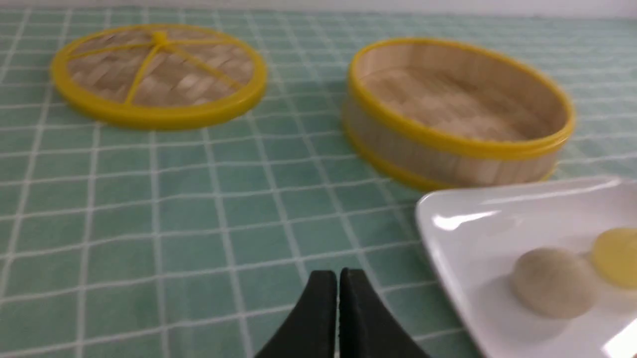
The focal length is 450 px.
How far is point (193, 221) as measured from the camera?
13.57 inches

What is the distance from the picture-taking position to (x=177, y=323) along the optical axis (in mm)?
278

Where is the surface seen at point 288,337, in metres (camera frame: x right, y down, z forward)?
(-0.006, 0.028, 0.083)

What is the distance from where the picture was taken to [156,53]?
472mm

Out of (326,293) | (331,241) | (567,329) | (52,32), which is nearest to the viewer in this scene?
(326,293)

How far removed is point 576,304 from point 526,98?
27.1 centimetres

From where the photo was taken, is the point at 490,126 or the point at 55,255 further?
the point at 490,126

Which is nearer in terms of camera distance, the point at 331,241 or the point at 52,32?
the point at 331,241

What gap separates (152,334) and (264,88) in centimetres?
30.6

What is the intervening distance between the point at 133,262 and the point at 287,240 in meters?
0.108

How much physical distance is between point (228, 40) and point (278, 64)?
0.219ft

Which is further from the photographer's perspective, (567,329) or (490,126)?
(490,126)

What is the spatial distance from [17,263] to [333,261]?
0.211 meters

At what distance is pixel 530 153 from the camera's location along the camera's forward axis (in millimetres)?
379

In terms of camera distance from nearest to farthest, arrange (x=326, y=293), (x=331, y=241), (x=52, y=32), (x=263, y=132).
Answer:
(x=326, y=293) → (x=331, y=241) → (x=263, y=132) → (x=52, y=32)

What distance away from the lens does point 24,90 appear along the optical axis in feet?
1.462

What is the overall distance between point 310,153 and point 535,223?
206 mm

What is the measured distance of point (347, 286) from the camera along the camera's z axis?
103 millimetres

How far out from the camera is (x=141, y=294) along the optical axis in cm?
29.1

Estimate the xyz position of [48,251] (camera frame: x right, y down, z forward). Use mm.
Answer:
(-185, 45, 307)

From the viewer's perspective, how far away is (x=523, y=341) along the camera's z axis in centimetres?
28.0

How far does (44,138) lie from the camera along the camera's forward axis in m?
0.394

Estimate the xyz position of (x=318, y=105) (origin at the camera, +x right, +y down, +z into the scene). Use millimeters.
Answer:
(-3, -88, 500)
